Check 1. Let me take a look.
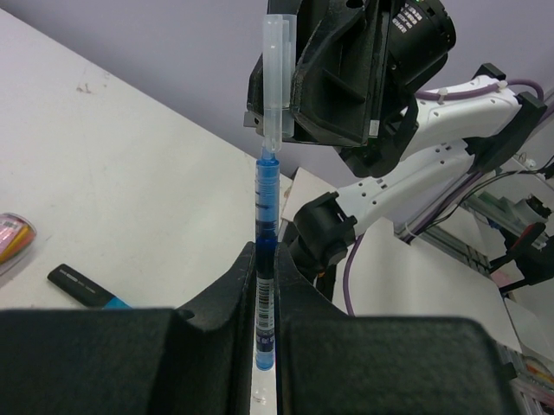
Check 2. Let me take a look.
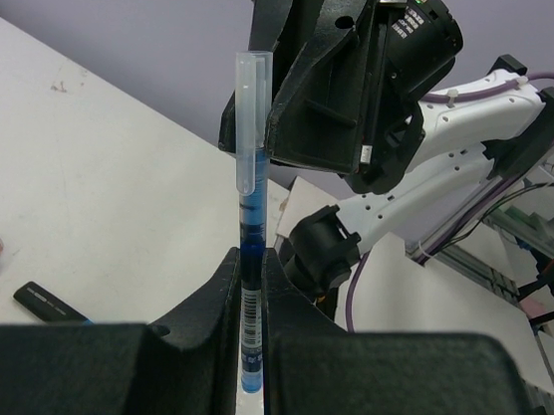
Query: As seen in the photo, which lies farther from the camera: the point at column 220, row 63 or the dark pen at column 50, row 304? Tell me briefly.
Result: Farther: the point at column 220, row 63
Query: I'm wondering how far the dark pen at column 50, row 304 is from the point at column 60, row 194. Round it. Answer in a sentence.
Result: That's roughly 17 cm.
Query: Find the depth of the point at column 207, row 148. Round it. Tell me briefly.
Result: 73 cm.
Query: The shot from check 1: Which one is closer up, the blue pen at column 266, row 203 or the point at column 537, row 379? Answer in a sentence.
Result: The closer one is the blue pen at column 266, row 203.
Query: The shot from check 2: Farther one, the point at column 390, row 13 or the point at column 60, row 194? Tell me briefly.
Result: Looks like the point at column 60, row 194.
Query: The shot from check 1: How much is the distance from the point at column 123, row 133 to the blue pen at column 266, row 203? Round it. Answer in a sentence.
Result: I get 56 cm.
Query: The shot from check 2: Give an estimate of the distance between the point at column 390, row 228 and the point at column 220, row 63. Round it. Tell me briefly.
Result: Close to 44 cm.
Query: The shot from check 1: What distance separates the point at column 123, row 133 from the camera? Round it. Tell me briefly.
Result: Somewhere near 60 cm.
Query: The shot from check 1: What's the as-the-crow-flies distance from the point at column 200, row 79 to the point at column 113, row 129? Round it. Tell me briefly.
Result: Approximately 22 cm.
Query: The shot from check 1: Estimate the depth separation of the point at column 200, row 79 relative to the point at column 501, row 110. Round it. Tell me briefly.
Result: Close to 33 cm.
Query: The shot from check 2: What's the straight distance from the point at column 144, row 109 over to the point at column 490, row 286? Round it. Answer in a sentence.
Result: The distance is about 86 cm.
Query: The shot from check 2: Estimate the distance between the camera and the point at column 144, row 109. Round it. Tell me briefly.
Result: About 73 cm.
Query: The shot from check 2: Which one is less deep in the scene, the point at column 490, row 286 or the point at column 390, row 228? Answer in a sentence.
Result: That's the point at column 390, row 228.
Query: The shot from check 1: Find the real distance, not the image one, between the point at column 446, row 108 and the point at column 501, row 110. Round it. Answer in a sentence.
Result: My estimate is 8 cm.
